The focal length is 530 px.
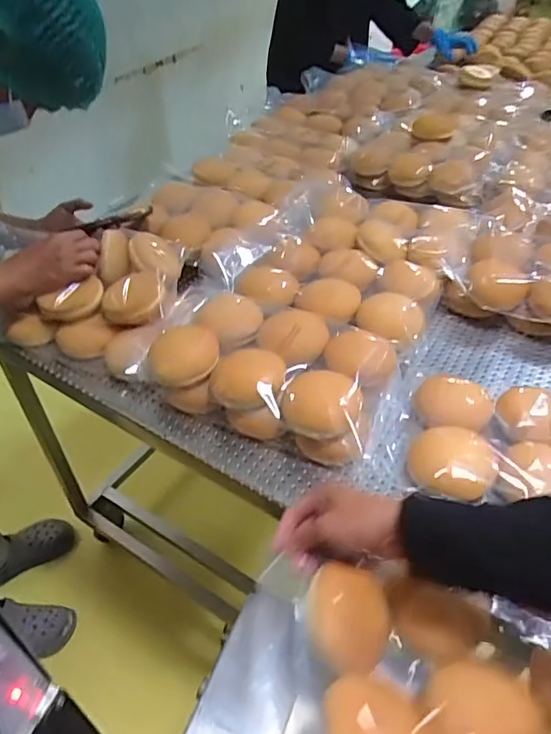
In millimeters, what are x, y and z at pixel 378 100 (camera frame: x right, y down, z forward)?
(277, -713, 1409)

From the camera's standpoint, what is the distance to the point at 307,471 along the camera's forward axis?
2.124 feet

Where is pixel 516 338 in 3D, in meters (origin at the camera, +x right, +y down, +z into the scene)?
(0.370, -0.044, 0.807)

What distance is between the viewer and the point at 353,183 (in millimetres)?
1226

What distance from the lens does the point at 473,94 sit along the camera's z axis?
4.547ft

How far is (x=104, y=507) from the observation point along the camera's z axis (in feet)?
4.620

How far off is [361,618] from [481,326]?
1.709ft

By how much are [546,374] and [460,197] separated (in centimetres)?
49.0

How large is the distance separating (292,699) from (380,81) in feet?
4.728

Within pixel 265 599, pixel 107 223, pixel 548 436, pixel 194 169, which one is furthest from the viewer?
pixel 194 169

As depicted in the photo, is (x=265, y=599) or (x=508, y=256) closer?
(x=265, y=599)

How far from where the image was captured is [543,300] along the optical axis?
772mm

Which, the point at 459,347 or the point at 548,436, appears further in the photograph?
the point at 459,347

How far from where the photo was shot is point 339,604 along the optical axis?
1.556ft

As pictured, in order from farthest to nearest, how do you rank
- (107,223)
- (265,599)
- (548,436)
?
1. (107,223)
2. (548,436)
3. (265,599)

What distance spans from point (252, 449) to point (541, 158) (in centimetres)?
90.0

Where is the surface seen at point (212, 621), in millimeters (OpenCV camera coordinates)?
(-146, 589, 1220)

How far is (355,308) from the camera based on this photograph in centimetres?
78.5

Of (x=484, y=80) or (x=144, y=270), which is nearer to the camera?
(x=144, y=270)

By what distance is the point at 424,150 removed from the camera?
1.148m

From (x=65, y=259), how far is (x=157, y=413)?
0.902ft

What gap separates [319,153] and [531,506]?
97.0 cm

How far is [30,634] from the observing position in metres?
1.238
